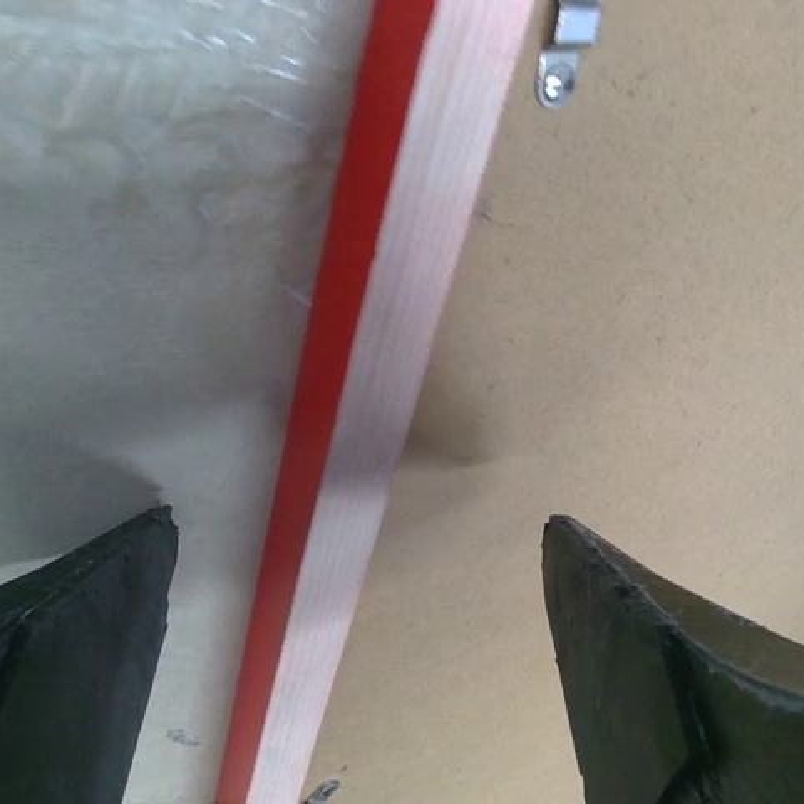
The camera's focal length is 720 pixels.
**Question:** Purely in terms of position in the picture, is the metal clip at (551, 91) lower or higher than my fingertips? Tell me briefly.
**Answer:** In the picture, the metal clip at (551, 91) appears higher than the fingertips.

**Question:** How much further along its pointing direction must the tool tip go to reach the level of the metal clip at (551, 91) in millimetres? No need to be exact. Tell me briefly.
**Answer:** Around 44 mm to go.

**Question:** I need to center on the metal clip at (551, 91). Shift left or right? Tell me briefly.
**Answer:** From what I can see, right.

